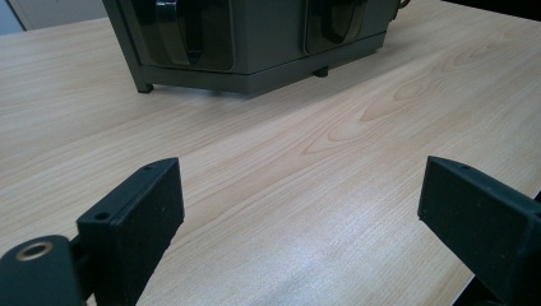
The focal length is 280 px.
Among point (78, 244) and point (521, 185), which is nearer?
point (78, 244)

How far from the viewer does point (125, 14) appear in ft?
0.603

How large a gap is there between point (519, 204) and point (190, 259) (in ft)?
0.379

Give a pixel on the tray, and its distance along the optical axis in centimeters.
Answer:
(255,32), 18.4 centimeters

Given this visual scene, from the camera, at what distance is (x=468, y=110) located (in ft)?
0.696

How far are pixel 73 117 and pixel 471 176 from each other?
24.3cm

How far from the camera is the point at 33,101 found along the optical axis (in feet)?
0.739

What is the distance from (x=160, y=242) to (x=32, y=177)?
0.451 ft

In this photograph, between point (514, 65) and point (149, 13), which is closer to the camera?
point (149, 13)

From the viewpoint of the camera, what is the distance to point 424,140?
18.4 cm

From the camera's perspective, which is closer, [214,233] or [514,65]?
[214,233]

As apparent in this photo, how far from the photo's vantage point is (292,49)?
215 mm

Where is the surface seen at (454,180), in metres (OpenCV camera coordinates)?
(0.052, 0.008, 0.077)

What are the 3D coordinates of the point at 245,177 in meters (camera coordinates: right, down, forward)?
(-0.014, 0.014, 0.160)

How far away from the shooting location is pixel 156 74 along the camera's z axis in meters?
0.215

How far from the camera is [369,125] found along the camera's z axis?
0.198m

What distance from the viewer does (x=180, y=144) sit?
0.182 metres

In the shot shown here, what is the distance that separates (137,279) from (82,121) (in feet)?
0.596
